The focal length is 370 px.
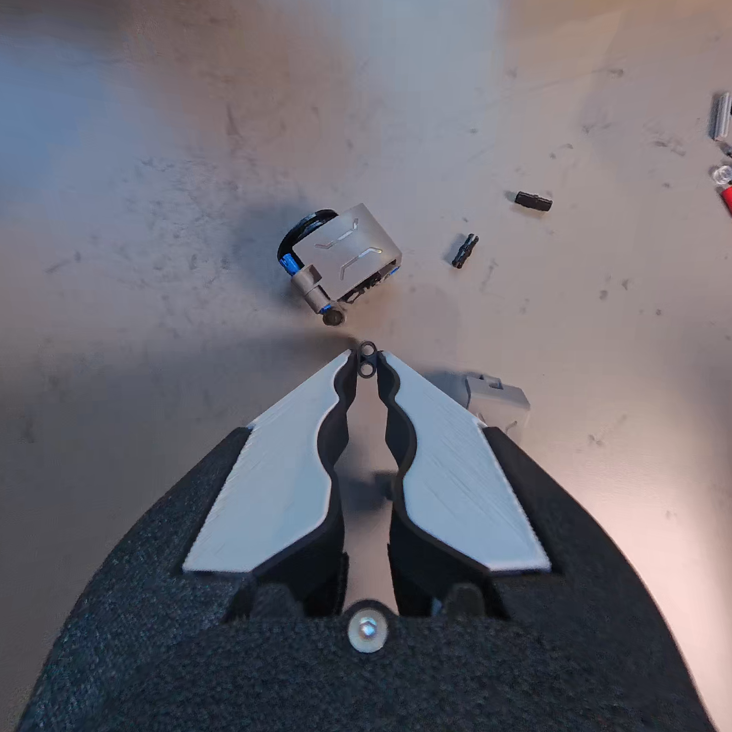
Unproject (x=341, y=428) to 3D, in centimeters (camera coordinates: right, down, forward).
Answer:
(-0.7, 1.8, 10.3)

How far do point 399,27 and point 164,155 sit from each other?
0.421 feet

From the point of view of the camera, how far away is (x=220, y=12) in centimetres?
18.7

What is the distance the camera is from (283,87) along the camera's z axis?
0.182 m

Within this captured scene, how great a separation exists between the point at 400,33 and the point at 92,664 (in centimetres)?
25.2

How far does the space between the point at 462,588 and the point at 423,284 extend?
5.28 inches

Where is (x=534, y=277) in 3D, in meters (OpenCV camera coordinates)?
(0.078, -0.040, 0.172)

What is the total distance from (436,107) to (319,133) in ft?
0.189

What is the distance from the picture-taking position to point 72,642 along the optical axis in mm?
52

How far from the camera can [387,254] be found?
0.140 meters

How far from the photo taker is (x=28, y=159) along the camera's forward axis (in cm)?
17.0

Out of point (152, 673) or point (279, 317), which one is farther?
point (279, 317)

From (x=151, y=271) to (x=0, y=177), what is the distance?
76 mm

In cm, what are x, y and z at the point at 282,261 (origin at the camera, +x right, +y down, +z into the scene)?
(-3.0, -3.7, 13.7)

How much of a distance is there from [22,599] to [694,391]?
29.6cm

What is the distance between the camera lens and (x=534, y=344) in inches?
6.57

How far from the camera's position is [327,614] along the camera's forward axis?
0.477 ft

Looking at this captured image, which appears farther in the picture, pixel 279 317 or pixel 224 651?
pixel 279 317

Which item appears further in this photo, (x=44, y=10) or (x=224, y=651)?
(x=44, y=10)

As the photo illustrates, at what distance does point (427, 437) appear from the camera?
0.091 m

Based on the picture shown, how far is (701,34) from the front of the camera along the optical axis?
0.650 feet
